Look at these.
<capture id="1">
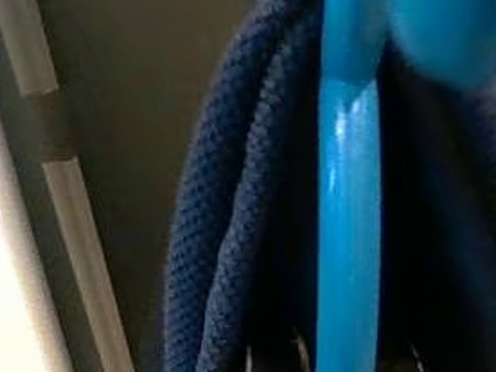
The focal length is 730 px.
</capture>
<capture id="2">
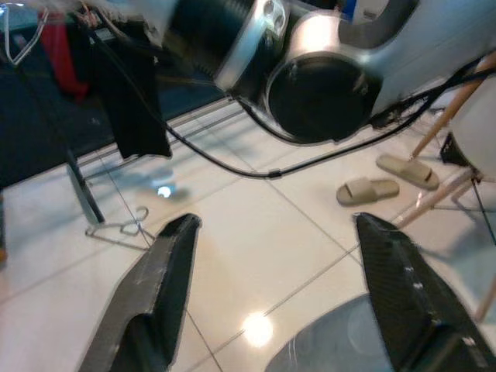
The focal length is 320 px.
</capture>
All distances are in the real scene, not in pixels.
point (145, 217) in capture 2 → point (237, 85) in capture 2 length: 102 centimeters
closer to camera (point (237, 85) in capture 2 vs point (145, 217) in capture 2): point (237, 85) in capture 2
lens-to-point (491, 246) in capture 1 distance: 8 centimeters
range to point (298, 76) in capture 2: 21 centimeters
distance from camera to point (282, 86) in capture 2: 22 centimeters
